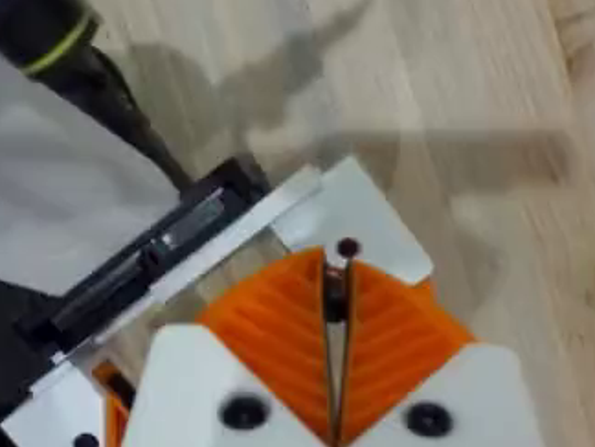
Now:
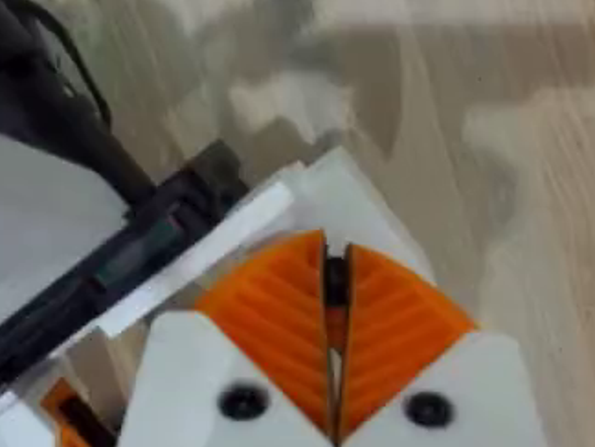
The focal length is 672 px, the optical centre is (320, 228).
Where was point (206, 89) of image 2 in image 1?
[227, 132]
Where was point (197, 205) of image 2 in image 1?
[237, 188]
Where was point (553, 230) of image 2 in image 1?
[535, 258]
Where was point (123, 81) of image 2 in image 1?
[154, 125]
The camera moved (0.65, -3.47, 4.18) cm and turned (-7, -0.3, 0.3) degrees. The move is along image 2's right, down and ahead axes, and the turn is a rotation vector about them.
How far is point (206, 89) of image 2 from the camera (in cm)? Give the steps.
Same point in image 1: (227, 132)
Lens distortion: small
Corrected for the turn = (227, 132) rotated by (7, 0.3, -0.3) degrees = (228, 47)
Parallax in y = 47 - 89 = -42 px
Pixels from centre = 47 - 228 = -181 px
Depth = (focal length · move down - pixels from centre · move ahead) / parallax = (672 · (-3.47) - (-181) · 4.18) / (-42) = (-2331.84 - (-756.58)) / (-42) = -1575.26 / (-42) = 37.5 cm
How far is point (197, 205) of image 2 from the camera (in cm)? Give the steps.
Same point in image 1: (237, 188)
Lens distortion: small
Corrected for the turn = (237, 188) rotated by (7, 0.3, -0.3) degrees = (239, 105)
Parallax in y = 105 - 205 = -100 px
Pixels from centre = 105 - 228 = -123 px
Depth = (focal length · move down - pixels from centre · move ahead) / parallax = (672 · (-3.47) - (-123) · 4.18) / (-100) = (-2331.84 - (-514.14)) / (-100) = -1817.7 / (-100) = 18.2 cm
